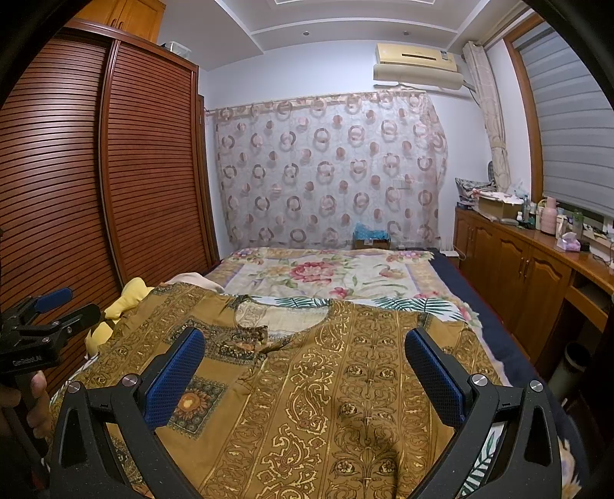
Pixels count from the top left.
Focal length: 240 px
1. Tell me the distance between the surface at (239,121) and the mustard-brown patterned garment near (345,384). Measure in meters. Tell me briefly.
Roughly 2.51 m.
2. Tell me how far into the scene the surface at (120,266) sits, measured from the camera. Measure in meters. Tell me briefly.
The surface at (120,266) sits about 0.80 m away.
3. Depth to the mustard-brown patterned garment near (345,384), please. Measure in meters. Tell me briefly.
0.26 m, roughly.
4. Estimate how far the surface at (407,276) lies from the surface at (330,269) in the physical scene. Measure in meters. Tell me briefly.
It's about 0.44 m.
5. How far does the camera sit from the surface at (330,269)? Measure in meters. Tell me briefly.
1.37 m, roughly.
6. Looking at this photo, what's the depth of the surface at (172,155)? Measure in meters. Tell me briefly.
1.09 m, roughly.
